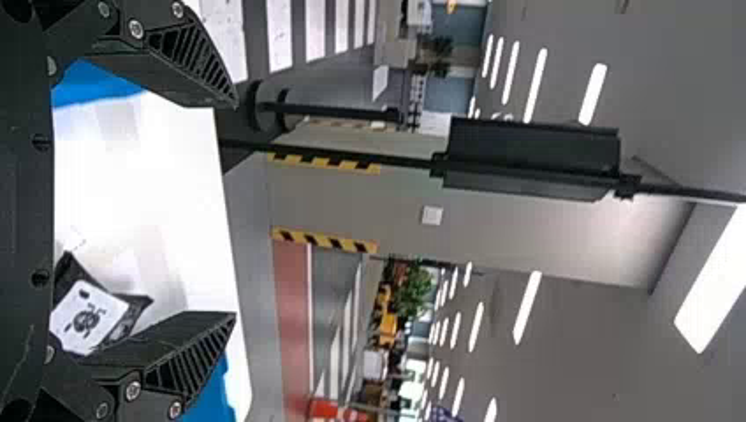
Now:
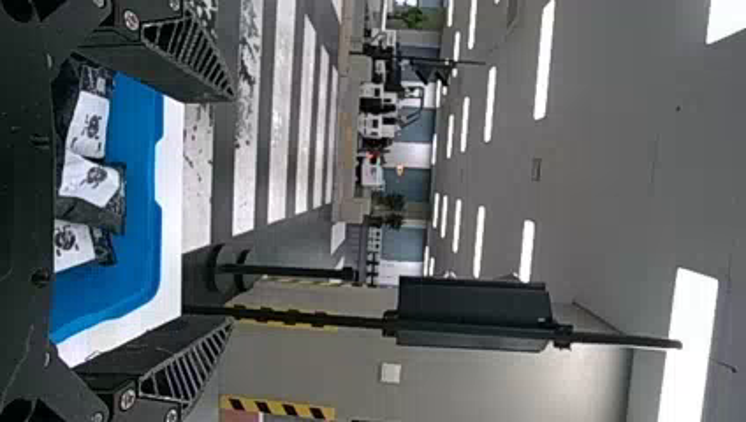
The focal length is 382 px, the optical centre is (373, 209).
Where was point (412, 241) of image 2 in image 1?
[457, 93]
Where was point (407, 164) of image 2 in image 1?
[459, 0]
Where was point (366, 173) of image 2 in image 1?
[413, 10]
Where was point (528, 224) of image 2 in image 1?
[599, 69]
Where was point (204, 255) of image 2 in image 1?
[242, 92]
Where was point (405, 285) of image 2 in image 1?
[457, 126]
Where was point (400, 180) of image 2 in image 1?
[450, 20]
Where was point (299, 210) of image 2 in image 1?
[340, 48]
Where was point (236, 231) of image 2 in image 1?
[274, 67]
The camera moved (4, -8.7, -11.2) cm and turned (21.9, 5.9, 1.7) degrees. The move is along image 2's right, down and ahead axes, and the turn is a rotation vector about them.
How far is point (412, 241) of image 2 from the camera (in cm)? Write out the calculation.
Same point in image 1: (457, 93)
Lens distortion: small
Without the rotation = (457, 93) rotated by (-21.9, -5.9, -1.7) degrees = (412, 241)
Shift in x = 412 - 412 = 0 px, too small to triangulate
Depth by eye ≈ 1393.8 cm
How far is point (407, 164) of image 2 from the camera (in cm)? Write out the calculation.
Same point in image 1: (459, 0)
Lens distortion: small
Without the rotation = (459, 0) rotated by (-21.9, -5.9, -1.7) degrees = (407, 164)
Shift in x = 407 - 407 = 0 px, too small to triangulate
Depth by eye ≈ 1386.4 cm
